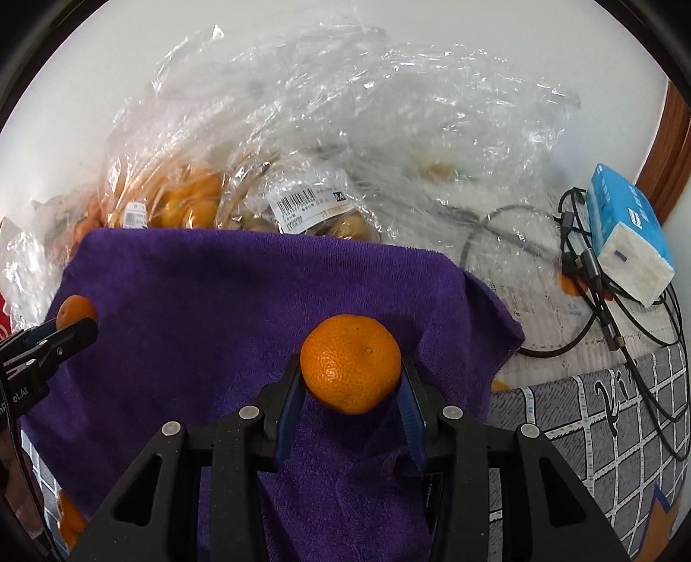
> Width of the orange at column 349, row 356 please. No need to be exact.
Close to 4 centimeters.
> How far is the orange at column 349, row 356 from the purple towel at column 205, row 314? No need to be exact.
Close to 11 centimeters.
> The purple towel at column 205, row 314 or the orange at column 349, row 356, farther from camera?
I'd go with the purple towel.
